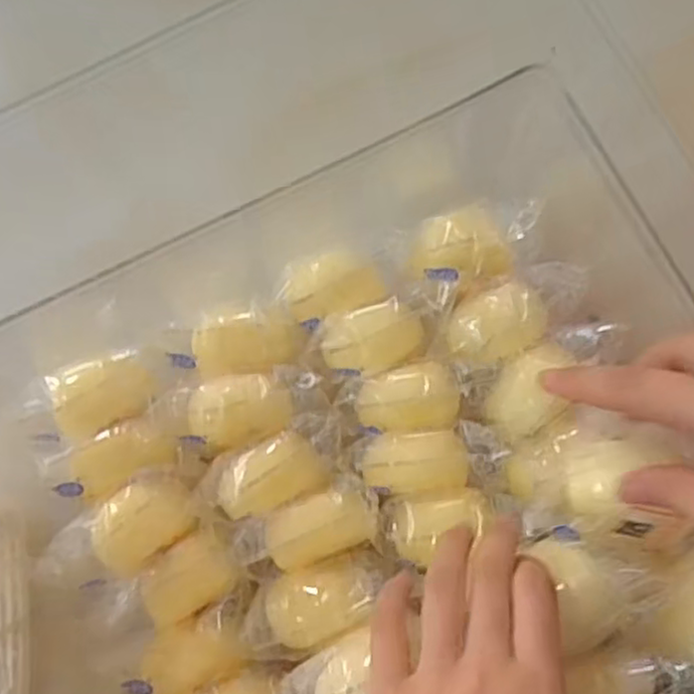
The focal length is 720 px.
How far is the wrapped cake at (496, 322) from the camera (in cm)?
38.9
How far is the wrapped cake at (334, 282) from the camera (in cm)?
40.2
